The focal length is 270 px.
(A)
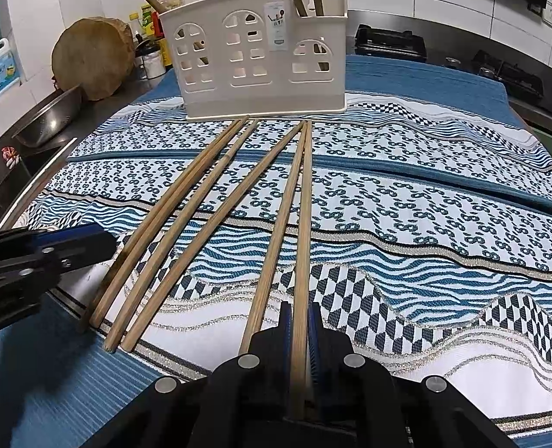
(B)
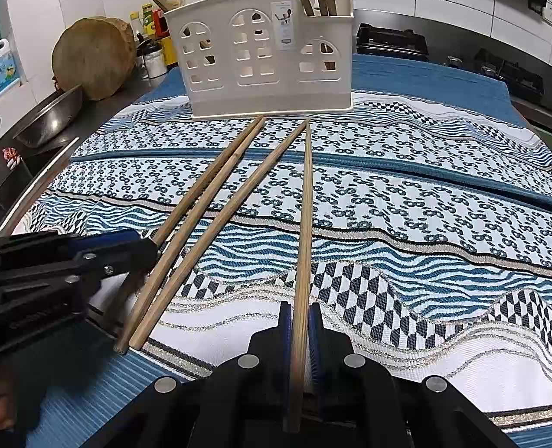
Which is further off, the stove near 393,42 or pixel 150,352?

The stove near 393,42.

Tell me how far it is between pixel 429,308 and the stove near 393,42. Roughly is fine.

Around 78 centimetres.

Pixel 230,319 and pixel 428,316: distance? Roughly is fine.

Around 10 centimetres.

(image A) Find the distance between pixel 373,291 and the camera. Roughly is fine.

Around 13 centimetres.

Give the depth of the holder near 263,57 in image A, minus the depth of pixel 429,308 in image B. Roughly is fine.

11 centimetres.

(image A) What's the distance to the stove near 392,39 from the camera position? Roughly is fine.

Around 58 centimetres.

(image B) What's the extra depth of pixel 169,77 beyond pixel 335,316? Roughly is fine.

Around 36 centimetres.

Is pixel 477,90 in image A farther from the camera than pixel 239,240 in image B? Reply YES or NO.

YES.

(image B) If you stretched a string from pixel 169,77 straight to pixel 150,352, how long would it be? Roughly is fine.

Around 56 centimetres.

